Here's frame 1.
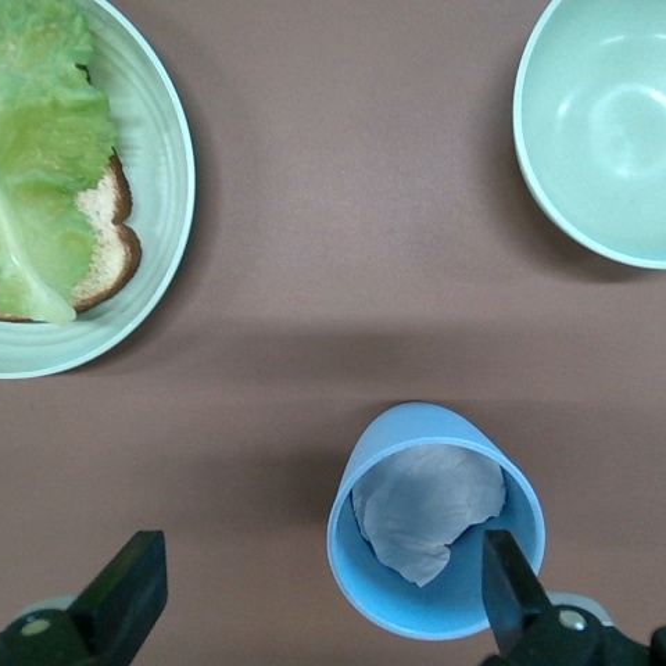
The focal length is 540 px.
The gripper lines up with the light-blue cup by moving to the right.
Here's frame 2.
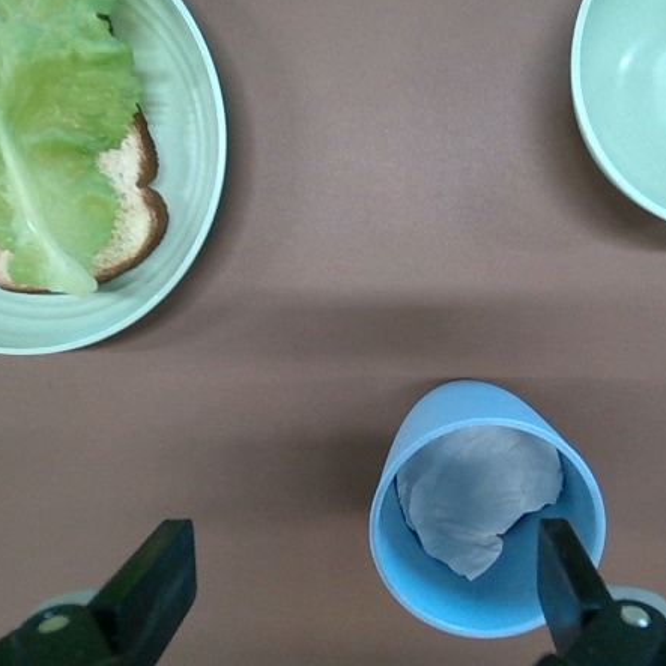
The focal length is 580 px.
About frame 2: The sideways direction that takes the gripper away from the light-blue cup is left.
